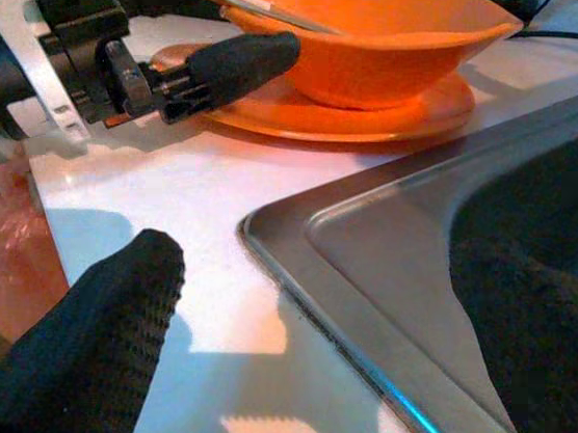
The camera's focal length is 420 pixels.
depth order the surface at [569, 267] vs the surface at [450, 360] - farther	The surface at [569, 267].
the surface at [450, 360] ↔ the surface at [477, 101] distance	10 in.
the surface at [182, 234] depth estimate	7 in.
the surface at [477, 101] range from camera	12 in.
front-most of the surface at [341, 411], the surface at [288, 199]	The surface at [341, 411].
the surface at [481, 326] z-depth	3 in.
